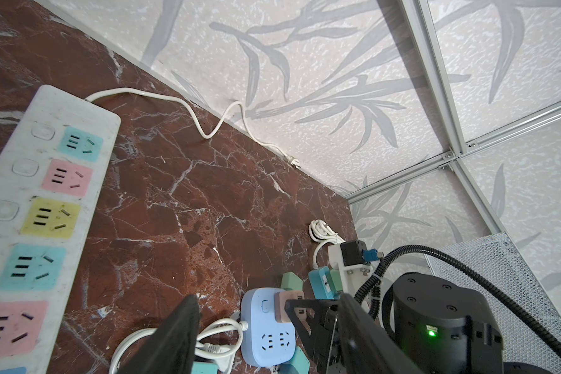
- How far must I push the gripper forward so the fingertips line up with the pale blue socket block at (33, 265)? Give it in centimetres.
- ~7.6 cm.
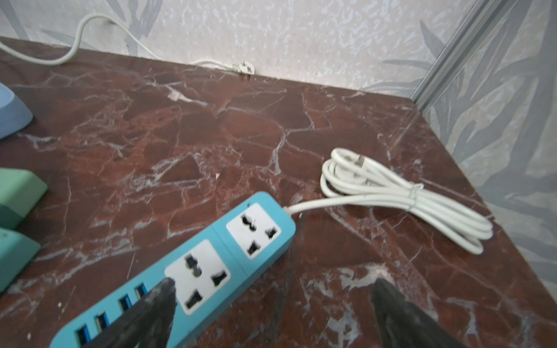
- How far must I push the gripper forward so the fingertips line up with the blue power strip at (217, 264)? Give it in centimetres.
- ~3.8 cm.
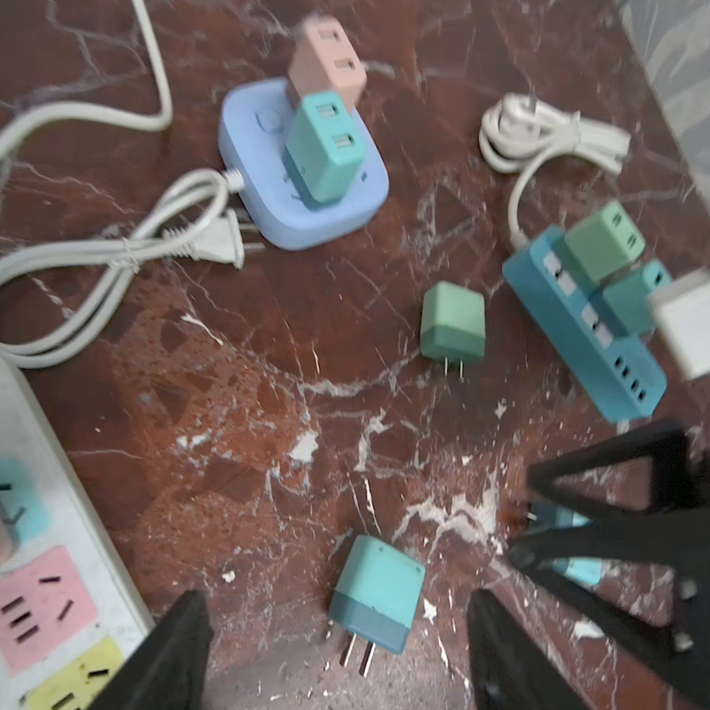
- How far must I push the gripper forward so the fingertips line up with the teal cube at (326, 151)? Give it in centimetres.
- ~19.2 cm.
